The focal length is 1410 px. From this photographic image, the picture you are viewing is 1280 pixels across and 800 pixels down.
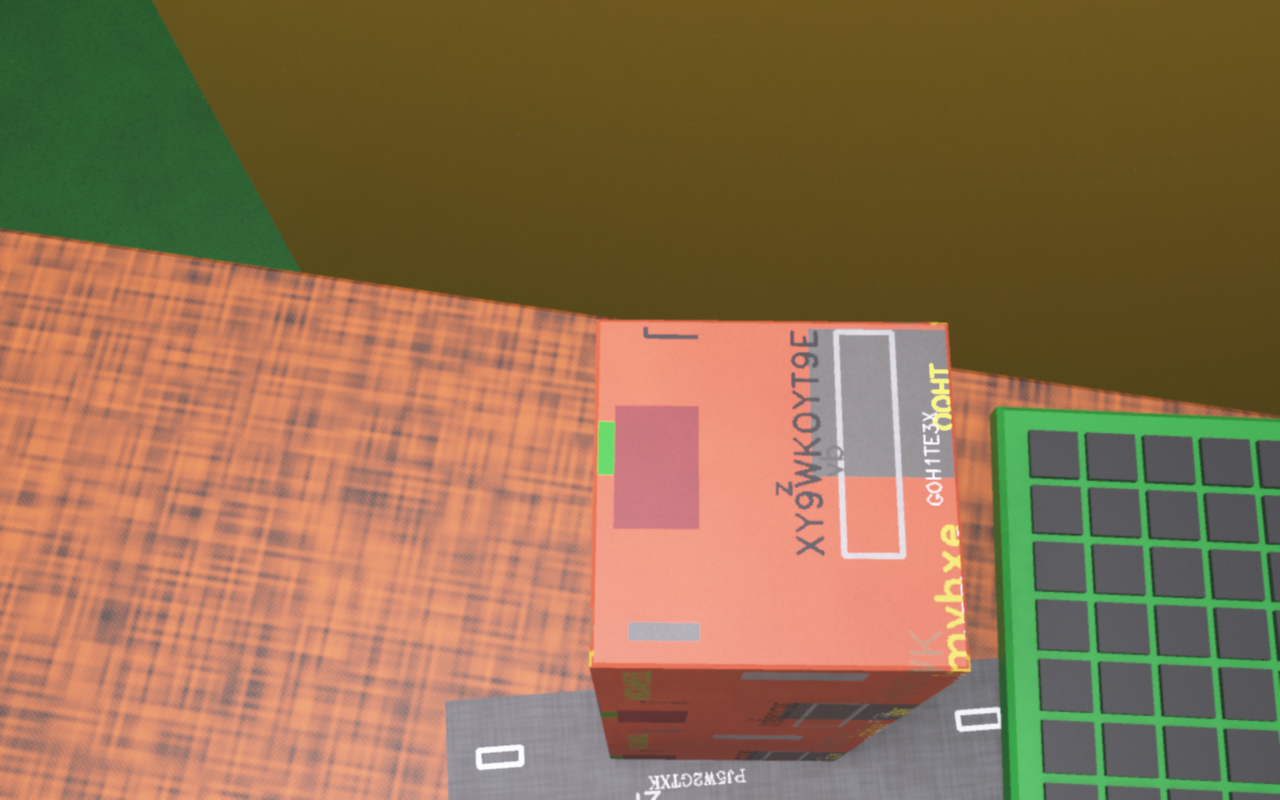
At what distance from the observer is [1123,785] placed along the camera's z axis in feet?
1.43

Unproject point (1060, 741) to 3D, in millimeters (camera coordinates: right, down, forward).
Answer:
(130, 106, 438)

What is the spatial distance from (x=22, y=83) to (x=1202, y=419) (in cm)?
110.6

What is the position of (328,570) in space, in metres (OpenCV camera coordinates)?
(-0.104, 0.057, 0.474)

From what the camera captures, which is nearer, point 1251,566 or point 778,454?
point 778,454

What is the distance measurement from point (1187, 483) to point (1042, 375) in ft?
1.85

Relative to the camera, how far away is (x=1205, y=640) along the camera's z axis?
0.45 metres

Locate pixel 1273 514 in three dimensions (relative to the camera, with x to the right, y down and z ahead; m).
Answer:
(0.207, 0.037, 0.461)

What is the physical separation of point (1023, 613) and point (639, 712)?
0.570ft

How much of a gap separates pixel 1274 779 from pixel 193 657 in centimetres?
34.5

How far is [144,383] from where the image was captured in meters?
0.49

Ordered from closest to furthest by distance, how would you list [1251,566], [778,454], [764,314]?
[778,454], [1251,566], [764,314]

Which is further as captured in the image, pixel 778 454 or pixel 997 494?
pixel 997 494

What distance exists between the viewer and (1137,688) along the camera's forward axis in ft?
1.45

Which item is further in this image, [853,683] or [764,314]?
[764,314]

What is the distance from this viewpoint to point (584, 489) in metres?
0.48

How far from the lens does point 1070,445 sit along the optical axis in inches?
18.47

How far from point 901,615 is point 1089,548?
0.22 m

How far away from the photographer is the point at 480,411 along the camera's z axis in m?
0.49

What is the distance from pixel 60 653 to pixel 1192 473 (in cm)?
37.8

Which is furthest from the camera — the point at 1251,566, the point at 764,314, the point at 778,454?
the point at 764,314

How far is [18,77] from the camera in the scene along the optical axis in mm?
1251

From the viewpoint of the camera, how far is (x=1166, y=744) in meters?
0.44
